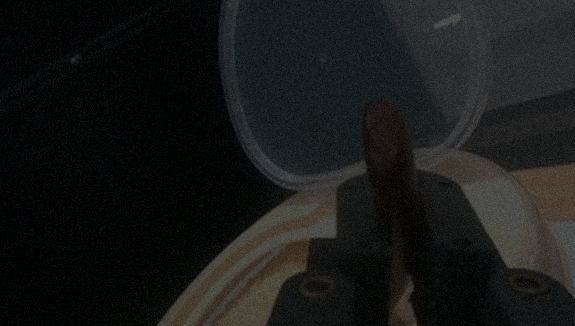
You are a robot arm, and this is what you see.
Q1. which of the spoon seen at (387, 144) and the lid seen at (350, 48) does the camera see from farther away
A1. the lid

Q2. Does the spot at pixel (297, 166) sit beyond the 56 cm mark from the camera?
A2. no

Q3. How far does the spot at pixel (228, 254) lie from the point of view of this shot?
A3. around 26.9 cm

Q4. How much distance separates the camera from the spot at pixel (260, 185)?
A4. around 142.2 cm

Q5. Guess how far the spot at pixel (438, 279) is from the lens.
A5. around 7.4 cm

